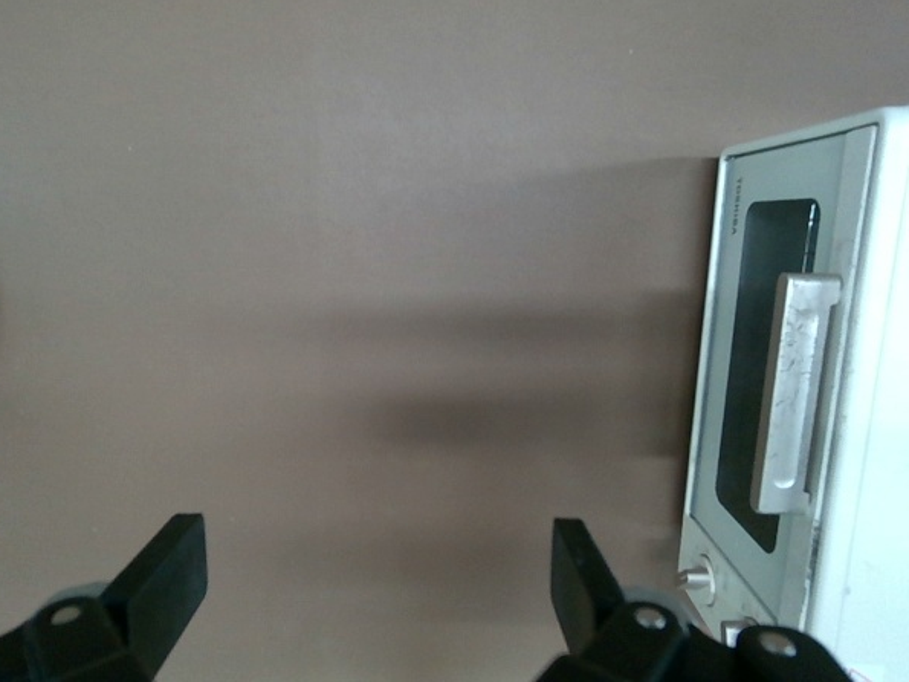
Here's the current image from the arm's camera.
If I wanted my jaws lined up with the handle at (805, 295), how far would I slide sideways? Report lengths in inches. 8.1 right
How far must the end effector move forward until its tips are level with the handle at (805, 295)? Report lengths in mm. 158
